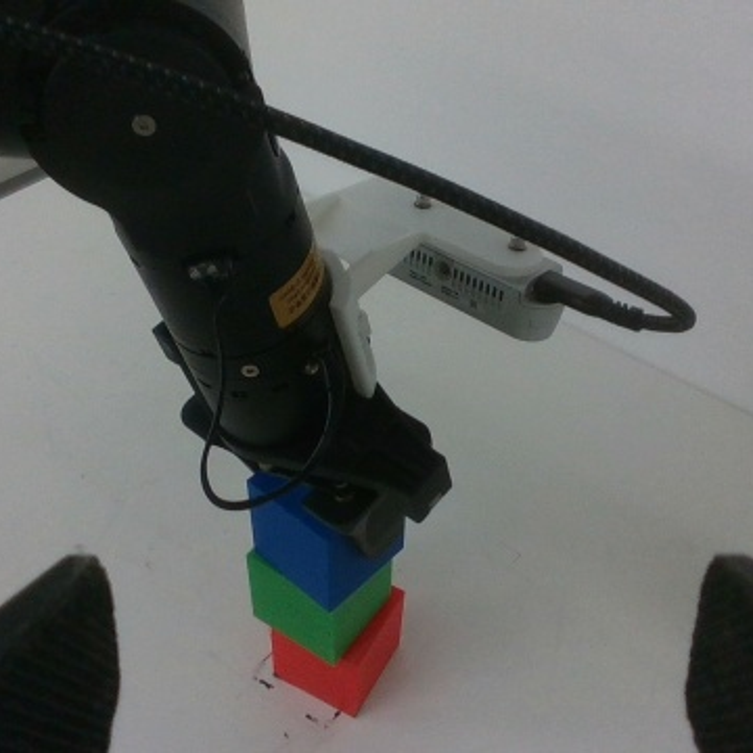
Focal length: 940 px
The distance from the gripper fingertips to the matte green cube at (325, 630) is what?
325 mm
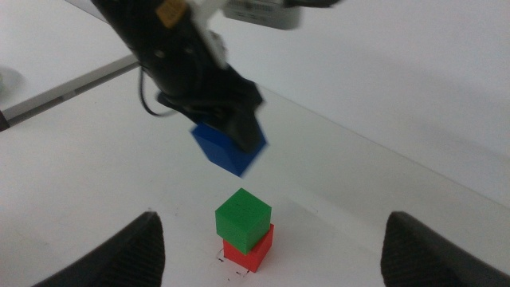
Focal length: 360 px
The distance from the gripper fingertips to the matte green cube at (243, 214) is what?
319 mm
